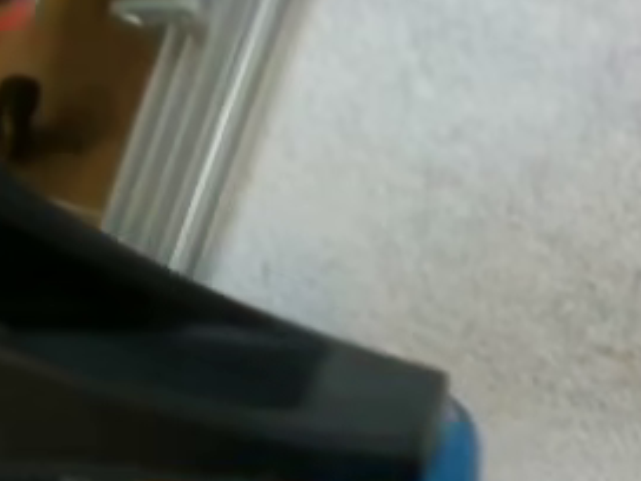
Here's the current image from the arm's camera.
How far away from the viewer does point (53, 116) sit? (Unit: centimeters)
Roughly 231.6 centimeters.
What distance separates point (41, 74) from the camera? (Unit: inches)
93.6 inches from the camera.
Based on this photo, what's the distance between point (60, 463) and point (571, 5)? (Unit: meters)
Somewhere around 0.386 meters.
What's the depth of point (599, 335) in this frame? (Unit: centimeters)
I'd say 45.6 centimeters.
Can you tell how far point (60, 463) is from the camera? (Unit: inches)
Approximately 5.5 inches.
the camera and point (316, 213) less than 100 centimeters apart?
Yes
